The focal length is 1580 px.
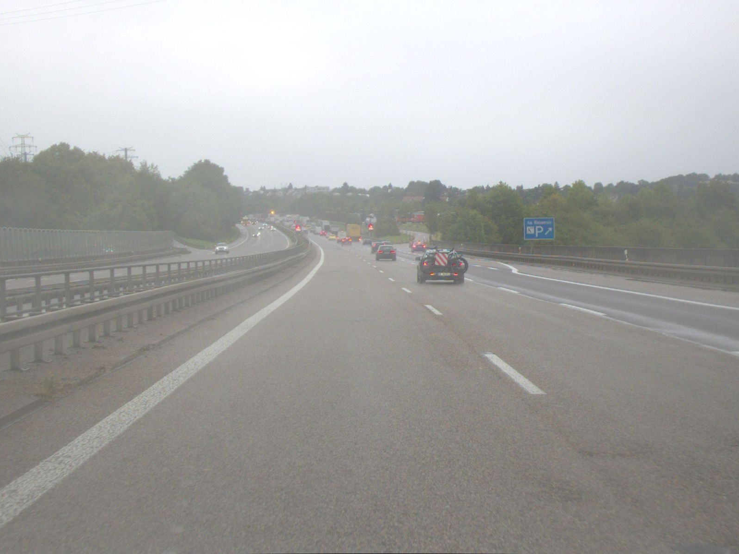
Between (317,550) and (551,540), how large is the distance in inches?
49.4

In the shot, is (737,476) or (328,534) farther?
(737,476)

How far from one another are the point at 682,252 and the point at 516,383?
60344 millimetres

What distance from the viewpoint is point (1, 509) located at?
9127 millimetres

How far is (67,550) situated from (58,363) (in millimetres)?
11322

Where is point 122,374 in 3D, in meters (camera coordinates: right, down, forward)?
(-2.90, 1.14, 18.64)

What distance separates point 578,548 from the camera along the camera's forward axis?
8.10 meters

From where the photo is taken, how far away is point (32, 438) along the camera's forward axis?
12.6m

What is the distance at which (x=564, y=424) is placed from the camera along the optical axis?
13659 mm

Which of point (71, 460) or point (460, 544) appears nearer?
point (460, 544)

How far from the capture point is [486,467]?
10874 millimetres

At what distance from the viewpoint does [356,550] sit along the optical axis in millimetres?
7981

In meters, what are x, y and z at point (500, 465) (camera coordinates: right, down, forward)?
(0.91, 1.30, 10.97)

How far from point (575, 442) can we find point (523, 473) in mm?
1838

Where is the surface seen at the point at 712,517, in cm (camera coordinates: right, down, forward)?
(194, 135, 894)

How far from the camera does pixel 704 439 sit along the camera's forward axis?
12.6m

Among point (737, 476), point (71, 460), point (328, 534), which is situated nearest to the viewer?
point (328, 534)

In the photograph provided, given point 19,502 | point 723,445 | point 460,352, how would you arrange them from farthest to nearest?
point 460,352 → point 723,445 → point 19,502

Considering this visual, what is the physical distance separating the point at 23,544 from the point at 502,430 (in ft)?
18.6

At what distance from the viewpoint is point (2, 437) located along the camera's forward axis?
1256 centimetres

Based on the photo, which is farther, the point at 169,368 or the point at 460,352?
the point at 460,352

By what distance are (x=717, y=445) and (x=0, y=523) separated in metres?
5.79

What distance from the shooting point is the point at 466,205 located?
207 feet
